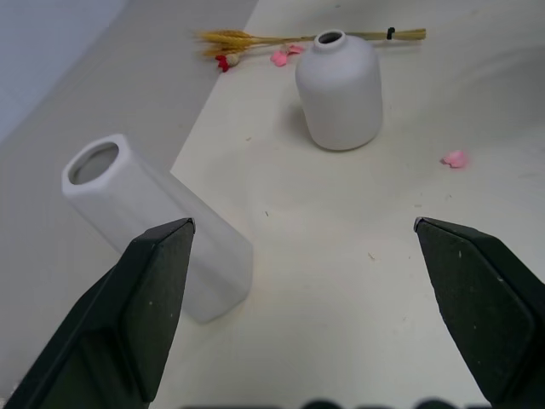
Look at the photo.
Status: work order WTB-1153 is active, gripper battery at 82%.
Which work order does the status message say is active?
The active work order is WTB-1153.
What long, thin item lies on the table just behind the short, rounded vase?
A bundle of dried yellow stalks lies just behind the short vase.
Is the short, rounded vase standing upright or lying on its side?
Standing upright
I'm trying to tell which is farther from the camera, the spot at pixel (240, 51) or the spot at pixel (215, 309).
the spot at pixel (240, 51)
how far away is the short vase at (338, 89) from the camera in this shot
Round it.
27 centimetres
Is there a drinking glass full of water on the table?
No, there is no glass of water on the table.
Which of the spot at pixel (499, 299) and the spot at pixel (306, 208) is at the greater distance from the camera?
the spot at pixel (306, 208)
